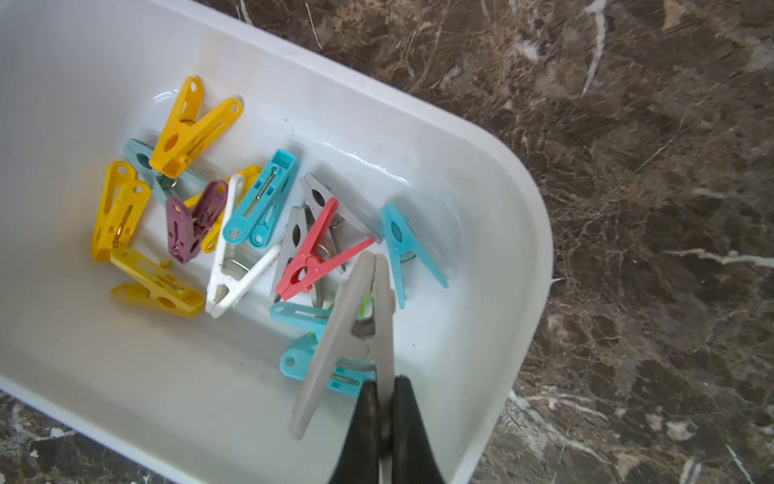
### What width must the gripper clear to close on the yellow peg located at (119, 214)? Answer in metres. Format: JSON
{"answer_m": 0.023}

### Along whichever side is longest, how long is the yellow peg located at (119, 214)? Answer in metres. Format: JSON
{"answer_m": 0.047}

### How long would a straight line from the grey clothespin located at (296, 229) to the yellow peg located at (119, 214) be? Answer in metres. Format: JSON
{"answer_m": 0.102}

